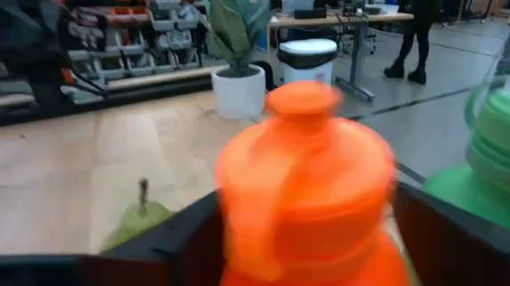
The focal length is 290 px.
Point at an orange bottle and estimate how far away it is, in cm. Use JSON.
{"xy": [307, 168], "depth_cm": 9.1}
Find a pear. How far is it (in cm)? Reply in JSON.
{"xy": [145, 214], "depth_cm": 24.5}
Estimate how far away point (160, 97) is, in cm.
60.8
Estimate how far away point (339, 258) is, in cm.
8.8
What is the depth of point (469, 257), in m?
0.068
